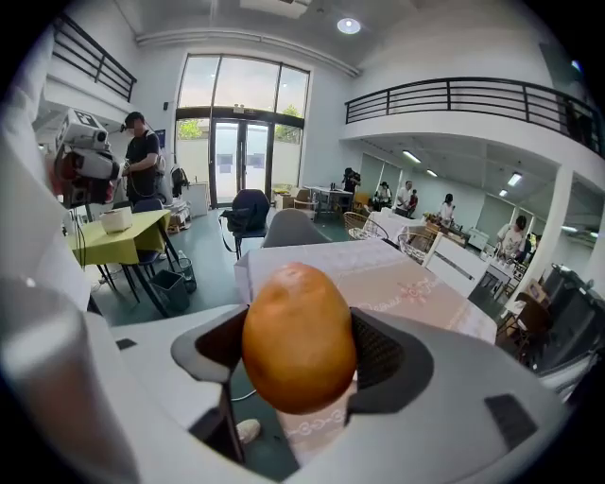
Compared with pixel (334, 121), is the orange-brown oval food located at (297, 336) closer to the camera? Yes
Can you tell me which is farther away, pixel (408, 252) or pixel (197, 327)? pixel (408, 252)
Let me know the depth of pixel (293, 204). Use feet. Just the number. 11.7
